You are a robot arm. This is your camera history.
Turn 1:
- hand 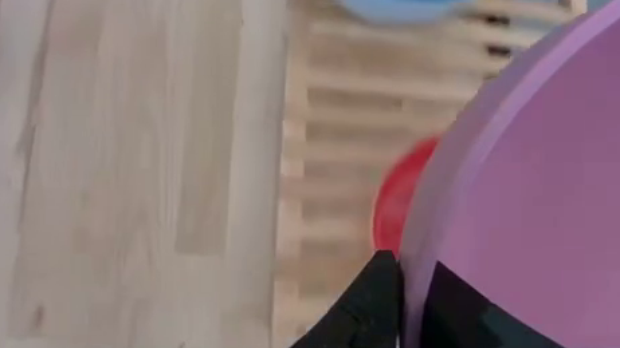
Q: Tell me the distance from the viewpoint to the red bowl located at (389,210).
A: 0.260 m
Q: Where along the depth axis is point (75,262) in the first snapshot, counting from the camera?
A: 0.431 m
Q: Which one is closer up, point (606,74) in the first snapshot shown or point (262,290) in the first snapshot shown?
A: point (606,74) in the first snapshot shown
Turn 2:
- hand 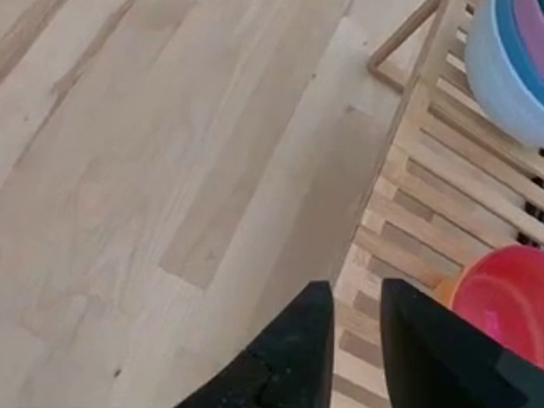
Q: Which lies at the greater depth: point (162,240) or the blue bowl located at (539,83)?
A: point (162,240)
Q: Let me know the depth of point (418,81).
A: 0.412 m
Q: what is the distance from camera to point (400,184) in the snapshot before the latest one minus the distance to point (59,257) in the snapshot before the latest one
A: -0.164 m
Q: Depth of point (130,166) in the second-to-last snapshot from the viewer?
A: 0.454 m
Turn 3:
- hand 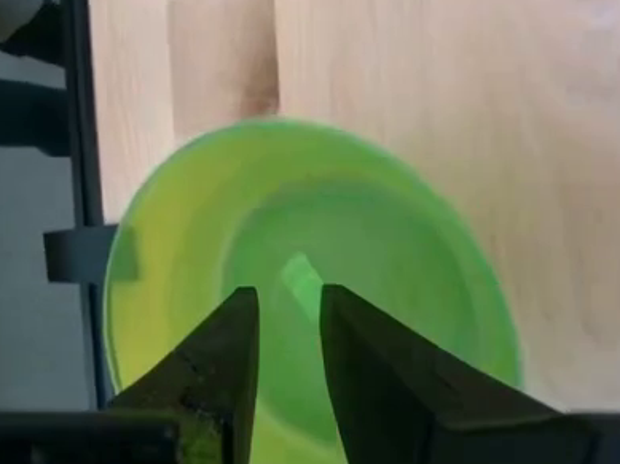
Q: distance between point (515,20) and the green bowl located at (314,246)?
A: 0.083 m
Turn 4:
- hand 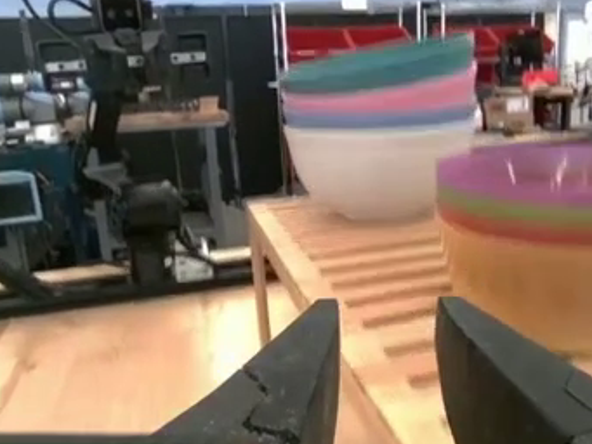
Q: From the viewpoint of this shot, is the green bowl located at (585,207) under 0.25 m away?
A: yes
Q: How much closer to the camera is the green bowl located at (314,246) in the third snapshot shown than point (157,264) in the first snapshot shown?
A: 0.274 m
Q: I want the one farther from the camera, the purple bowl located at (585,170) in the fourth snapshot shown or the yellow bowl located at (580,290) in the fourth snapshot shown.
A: the purple bowl
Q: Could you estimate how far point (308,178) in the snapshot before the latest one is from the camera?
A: 0.161 m
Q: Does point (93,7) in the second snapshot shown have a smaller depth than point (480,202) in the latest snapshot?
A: no
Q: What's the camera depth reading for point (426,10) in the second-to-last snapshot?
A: 0.150 m
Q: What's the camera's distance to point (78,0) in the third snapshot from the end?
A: 0.513 m
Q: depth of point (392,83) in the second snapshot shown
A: 0.614 m
